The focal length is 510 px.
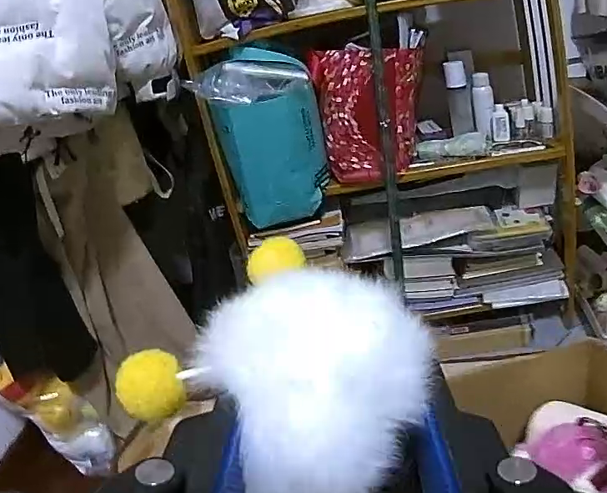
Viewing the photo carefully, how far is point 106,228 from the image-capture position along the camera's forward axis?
93.8 centimetres

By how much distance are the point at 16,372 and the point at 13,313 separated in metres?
0.131

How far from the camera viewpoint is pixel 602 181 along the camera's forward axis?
2.829 feet

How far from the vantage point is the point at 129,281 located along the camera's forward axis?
98.5 cm

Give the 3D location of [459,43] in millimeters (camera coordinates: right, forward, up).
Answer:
(353, 1079, 467)

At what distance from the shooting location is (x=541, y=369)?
0.309m

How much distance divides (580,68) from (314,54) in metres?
0.580

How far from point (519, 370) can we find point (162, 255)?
90.3 cm

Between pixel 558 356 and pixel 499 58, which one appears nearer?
pixel 558 356

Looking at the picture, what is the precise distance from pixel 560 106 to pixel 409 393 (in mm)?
944

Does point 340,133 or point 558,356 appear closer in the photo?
point 558,356

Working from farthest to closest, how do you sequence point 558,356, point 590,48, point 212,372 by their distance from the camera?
point 590,48 → point 558,356 → point 212,372

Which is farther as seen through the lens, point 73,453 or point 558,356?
point 73,453

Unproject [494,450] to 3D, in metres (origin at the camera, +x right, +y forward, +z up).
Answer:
(0.035, 0.084, -0.038)

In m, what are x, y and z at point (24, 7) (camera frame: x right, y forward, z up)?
(-0.379, 0.562, 0.318)

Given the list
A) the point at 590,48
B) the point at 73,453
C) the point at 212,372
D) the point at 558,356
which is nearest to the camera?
the point at 212,372

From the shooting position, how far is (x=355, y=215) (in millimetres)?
1050

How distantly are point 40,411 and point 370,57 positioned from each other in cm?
96.4

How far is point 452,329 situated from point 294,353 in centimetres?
108.3

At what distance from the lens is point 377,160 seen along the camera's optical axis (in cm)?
94.7

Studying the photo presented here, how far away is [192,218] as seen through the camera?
1112 millimetres

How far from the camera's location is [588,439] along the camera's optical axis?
22.9 cm

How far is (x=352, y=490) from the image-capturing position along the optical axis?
0.091m
